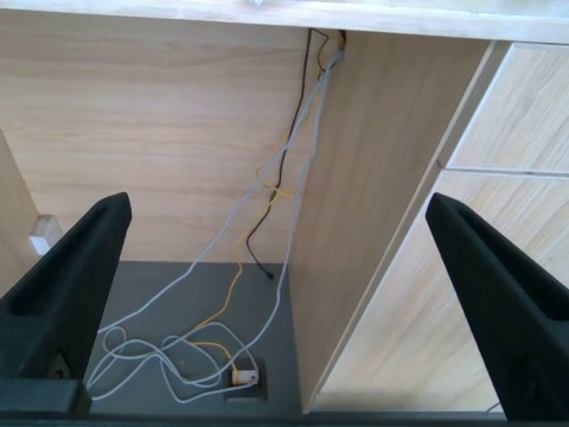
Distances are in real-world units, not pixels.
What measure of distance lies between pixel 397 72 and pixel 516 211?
0.225 m

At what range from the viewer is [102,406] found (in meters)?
0.987

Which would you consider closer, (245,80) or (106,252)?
(106,252)

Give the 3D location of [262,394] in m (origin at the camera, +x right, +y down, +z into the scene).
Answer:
(-0.059, 0.469, 1.042)

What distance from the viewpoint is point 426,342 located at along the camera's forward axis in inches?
28.54

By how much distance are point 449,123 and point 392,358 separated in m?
0.498

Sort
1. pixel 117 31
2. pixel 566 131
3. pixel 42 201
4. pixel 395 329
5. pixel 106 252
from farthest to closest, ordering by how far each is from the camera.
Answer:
pixel 42 201 > pixel 117 31 > pixel 395 329 > pixel 566 131 > pixel 106 252

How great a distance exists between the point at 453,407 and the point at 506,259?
1019 mm

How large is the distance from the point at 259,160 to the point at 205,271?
427 millimetres

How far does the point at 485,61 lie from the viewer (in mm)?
372

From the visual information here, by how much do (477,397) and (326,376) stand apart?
1.170 feet

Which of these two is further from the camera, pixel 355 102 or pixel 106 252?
pixel 355 102

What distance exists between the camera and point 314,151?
3.219 feet

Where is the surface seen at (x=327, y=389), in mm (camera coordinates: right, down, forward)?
(88, 371, 857)

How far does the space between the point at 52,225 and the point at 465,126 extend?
3.527 ft

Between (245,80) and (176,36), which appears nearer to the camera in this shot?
(176,36)

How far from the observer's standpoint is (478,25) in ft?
1.094

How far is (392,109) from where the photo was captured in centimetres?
55.9

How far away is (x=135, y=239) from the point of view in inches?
46.77

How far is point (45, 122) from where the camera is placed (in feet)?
2.970

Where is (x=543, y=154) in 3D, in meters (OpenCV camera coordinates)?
(0.259, -0.058, 0.437)

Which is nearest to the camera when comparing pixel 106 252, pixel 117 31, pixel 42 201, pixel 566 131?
pixel 106 252

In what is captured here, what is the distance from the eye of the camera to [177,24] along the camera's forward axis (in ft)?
2.584
